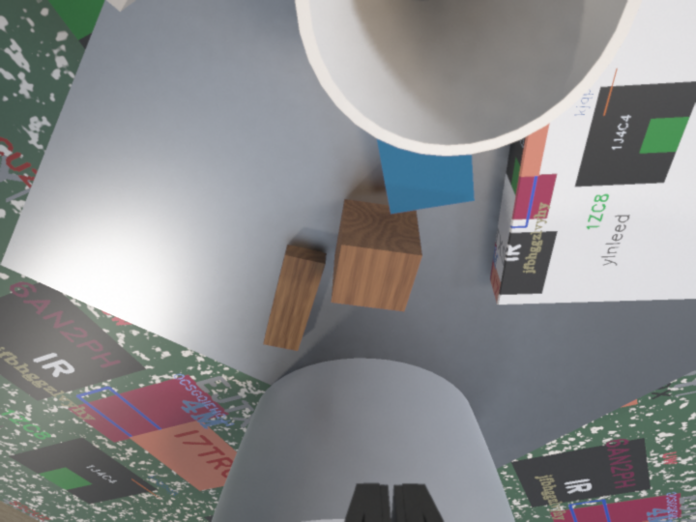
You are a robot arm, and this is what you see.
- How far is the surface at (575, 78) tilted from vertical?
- ~7 deg.
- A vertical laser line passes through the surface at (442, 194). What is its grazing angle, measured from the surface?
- ~90 deg.
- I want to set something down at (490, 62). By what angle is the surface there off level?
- ~84 deg.
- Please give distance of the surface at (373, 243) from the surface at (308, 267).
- ~6 cm.
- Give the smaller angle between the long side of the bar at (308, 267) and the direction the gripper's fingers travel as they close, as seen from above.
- ~76 deg.
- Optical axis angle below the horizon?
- ~50 deg.
